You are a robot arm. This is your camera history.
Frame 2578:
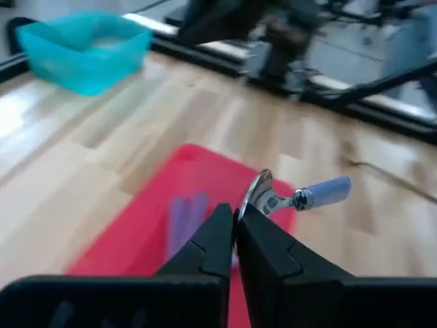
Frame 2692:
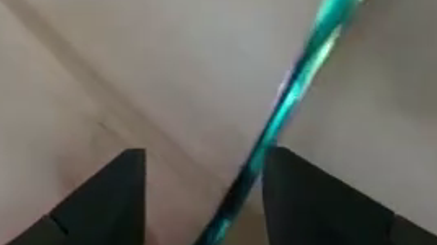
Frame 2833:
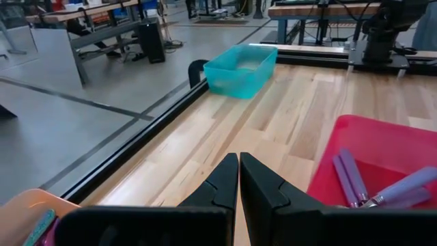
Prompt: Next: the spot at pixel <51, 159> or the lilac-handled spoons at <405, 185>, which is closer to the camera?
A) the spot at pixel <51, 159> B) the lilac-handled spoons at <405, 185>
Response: B) the lilac-handled spoons at <405, 185>

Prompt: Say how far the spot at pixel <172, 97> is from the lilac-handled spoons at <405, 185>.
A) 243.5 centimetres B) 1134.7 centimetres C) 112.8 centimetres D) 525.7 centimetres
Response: A) 243.5 centimetres

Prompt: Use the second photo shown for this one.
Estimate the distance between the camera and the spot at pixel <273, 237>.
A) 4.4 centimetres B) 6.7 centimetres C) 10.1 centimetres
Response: C) 10.1 centimetres

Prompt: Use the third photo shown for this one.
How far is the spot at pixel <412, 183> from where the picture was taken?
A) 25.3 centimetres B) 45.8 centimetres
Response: A) 25.3 centimetres

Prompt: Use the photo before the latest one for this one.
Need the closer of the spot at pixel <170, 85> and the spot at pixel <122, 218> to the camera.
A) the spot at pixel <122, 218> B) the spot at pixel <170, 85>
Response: A) the spot at pixel <122, 218>

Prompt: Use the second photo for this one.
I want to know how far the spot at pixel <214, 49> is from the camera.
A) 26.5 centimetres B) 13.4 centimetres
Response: B) 13.4 centimetres

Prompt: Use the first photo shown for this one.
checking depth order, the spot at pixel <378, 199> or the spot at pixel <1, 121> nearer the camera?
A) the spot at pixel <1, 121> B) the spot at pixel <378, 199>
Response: A) the spot at pixel <1, 121>

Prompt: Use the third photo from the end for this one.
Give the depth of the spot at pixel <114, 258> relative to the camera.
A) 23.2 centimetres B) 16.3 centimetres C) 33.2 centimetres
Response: A) 23.2 centimetres

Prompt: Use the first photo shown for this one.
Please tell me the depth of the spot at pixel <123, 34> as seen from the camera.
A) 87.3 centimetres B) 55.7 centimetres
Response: B) 55.7 centimetres

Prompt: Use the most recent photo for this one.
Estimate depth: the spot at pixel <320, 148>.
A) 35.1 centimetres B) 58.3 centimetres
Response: A) 35.1 centimetres

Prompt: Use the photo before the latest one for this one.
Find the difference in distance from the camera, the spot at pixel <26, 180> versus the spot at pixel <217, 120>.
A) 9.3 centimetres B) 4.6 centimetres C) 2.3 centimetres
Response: C) 2.3 centimetres

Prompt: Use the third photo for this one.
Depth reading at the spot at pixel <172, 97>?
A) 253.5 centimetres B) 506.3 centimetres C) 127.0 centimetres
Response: A) 253.5 centimetres

